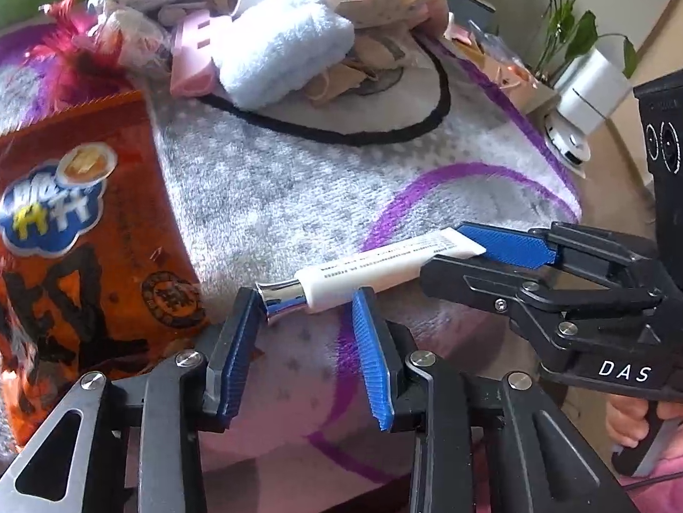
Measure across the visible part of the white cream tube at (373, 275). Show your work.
Physical size ≈ 1.7 cm
Edges: (365, 252), (379, 291)
Size in the image = √((379 - 365)² + (291 - 252)²) = 41 px
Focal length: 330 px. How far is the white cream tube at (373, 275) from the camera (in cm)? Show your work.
Distance from the camera = focal length · physical size / size in the image = 330 · 1.7 / 41 = 13.7 cm
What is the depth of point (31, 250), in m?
0.082
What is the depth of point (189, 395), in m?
0.066
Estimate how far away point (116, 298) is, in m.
0.092
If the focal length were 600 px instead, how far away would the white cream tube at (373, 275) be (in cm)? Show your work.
Distance from the camera = focal length · physical size / size in the image = 600 · 1.7 / 41 = 24.9 cm
